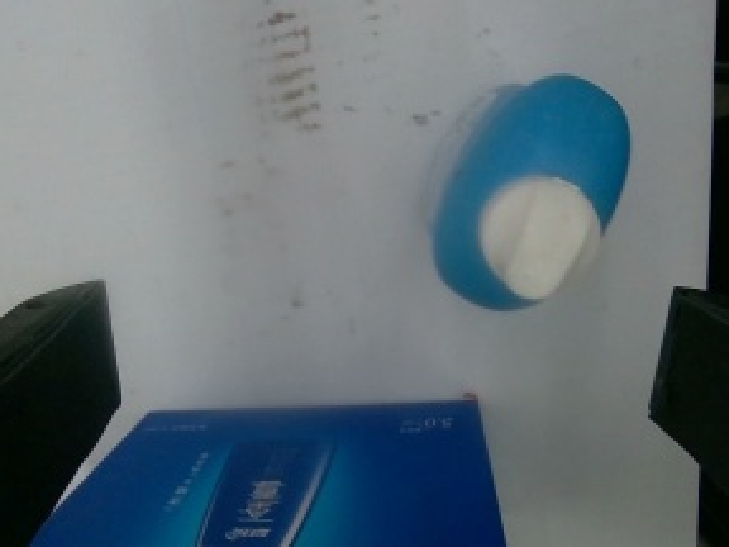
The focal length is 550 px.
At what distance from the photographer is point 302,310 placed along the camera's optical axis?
14.81 inches

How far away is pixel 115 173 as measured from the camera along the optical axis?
0.36 meters

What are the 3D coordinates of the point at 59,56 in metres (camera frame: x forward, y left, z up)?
(0.340, 0.199, 0.141)

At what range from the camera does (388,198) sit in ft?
1.15

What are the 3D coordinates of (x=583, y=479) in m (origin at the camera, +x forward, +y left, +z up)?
(0.395, -0.151, -0.143)

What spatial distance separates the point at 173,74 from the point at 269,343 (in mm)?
189

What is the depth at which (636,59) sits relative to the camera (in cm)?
31.5

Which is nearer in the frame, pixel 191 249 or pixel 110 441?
pixel 191 249

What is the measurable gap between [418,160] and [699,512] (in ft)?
1.04

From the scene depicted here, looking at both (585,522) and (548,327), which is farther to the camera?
(585,522)

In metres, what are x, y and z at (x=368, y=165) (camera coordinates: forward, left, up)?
(0.344, -0.002, 0.067)

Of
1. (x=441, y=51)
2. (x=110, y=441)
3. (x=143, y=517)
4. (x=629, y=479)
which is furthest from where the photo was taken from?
(x=110, y=441)

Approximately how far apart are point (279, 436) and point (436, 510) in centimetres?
12.0

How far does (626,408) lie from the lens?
37.7cm

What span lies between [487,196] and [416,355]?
221mm

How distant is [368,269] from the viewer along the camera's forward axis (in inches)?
14.32

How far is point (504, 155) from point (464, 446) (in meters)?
0.21

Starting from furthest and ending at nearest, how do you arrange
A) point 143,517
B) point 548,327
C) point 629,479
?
1. point 629,479
2. point 548,327
3. point 143,517

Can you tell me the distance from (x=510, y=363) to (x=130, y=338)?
0.885ft

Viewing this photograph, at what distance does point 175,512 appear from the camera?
29.5cm

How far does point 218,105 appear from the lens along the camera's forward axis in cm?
34.1

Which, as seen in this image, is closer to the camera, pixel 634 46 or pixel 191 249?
pixel 634 46

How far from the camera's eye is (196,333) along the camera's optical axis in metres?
0.39
